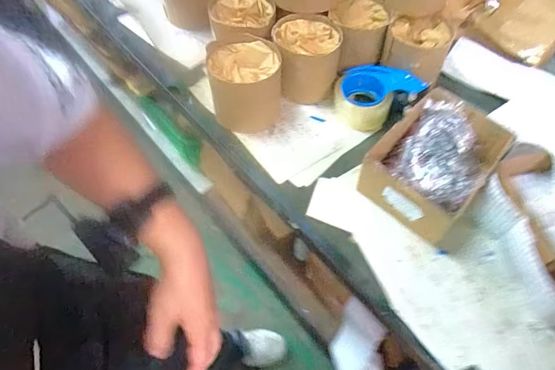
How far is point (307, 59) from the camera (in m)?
0.635
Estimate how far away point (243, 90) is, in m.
0.583
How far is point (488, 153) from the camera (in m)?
0.537
